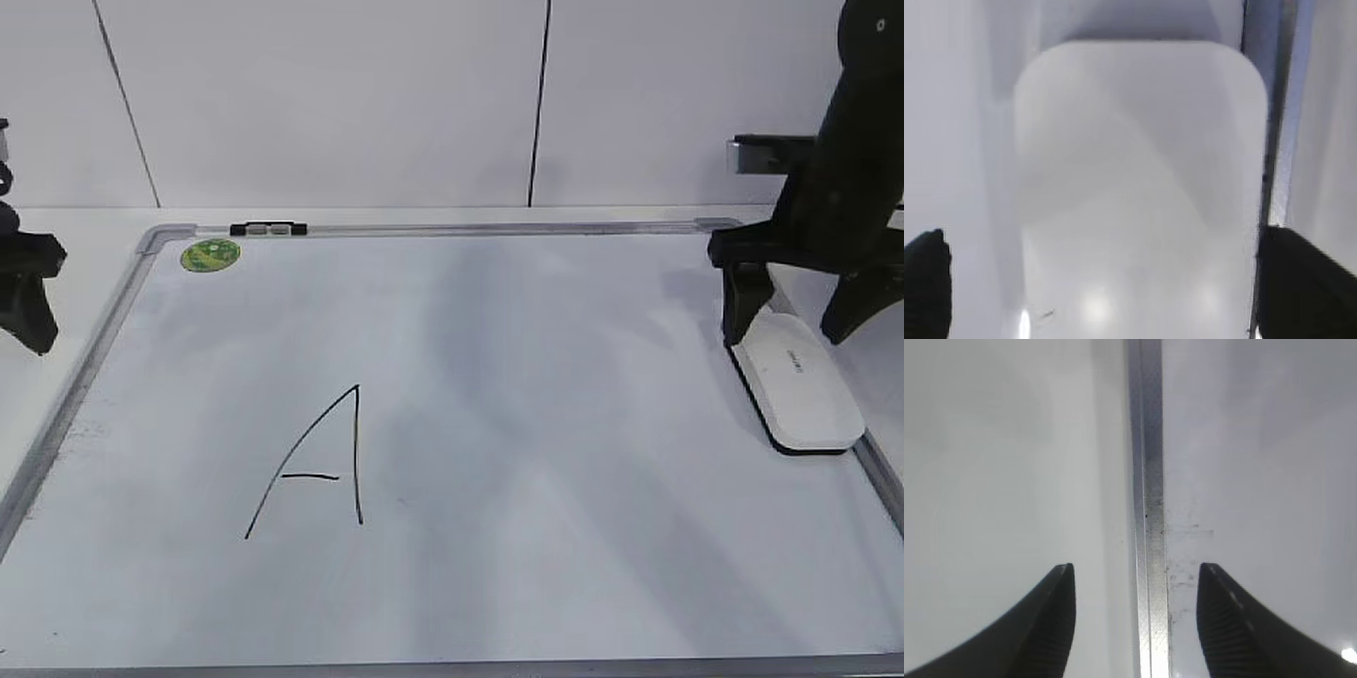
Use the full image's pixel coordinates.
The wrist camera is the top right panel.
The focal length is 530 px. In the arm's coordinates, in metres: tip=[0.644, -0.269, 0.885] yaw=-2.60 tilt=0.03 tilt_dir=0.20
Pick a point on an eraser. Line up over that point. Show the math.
Eraser: pixel (1137, 236)
Spot straight below the gripper: (1103, 188)
Gap right in the picture ≈ 0.010 m
Gap up in the picture ≈ -0.016 m
Picture right, in the arm's axes = (cos(yaw), sin(yaw)) = (cos(-2.60), sin(-2.60)) = (-0.857, -0.516)
Picture up, in the arm's axes = (-sin(yaw), cos(yaw)) = (0.516, -0.857)
Move = gap right × picture right + gap up × picture up = 0.010 × (-0.857, -0.516) + (-0.016) × (0.516, -0.857) = (-0.017, 0.009) m
New position = tip + move = (0.644, -0.269) + (-0.017, 0.009) = (0.627, -0.260) m
Distance to move = √((-0.017)² + 0.009²) = 0.019 m
Lined up already (within 0.02 m)? 0.019 < 0.02, so yes
